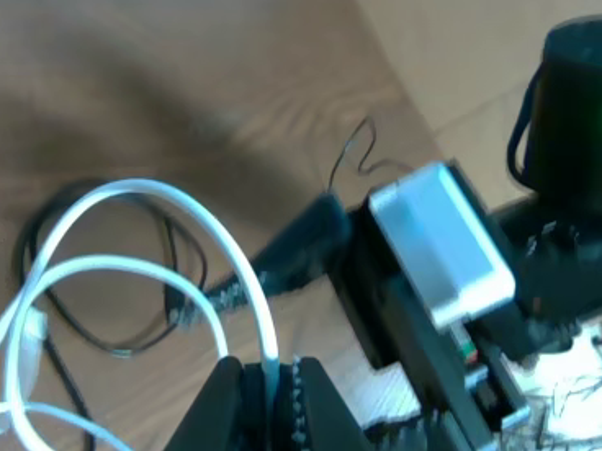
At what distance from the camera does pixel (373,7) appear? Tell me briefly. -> It's 94.7 centimeters away.
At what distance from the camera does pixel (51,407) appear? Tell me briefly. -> It's 33.5 centimeters away.
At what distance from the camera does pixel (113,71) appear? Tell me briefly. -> It's 48.4 centimeters away.
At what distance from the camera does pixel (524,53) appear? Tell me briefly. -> It's 85.2 centimeters away.
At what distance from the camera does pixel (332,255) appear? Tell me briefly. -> It's 22.3 centimeters away.
